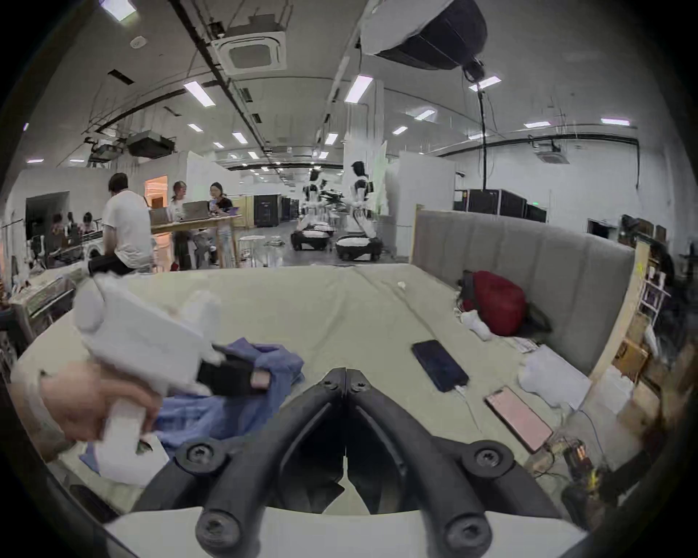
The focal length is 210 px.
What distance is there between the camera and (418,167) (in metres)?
2.818

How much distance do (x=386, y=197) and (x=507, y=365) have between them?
359.0 centimetres

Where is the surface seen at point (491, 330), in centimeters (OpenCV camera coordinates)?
(43.6, 15.6, 52.4)

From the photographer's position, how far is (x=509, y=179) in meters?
4.541

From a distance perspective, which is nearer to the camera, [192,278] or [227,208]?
[192,278]

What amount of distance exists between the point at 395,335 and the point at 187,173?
763.1 centimetres

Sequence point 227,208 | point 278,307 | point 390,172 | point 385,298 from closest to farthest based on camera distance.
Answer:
point 278,307 < point 385,298 < point 227,208 < point 390,172

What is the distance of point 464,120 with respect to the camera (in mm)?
5519

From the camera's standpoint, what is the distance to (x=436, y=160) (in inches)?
109.12

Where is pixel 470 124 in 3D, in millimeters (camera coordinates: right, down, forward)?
(4713, -6022, 5630)

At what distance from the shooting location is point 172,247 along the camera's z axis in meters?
2.047

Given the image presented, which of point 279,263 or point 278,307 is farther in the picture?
point 279,263

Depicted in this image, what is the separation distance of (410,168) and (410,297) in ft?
9.235

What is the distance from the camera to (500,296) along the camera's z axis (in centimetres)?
52.7

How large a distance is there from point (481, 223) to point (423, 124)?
8195 millimetres

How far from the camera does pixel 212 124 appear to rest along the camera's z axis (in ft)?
15.826

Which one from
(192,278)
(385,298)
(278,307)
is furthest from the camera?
(192,278)

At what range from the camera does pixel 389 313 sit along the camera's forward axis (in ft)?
2.150

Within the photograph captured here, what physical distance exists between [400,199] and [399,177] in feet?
1.132

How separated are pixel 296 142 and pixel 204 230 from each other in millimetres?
7139

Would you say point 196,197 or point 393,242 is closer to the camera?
point 393,242

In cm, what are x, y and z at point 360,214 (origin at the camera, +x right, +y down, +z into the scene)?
(17.4, -97.7, 303.7)

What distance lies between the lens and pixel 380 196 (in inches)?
138.03
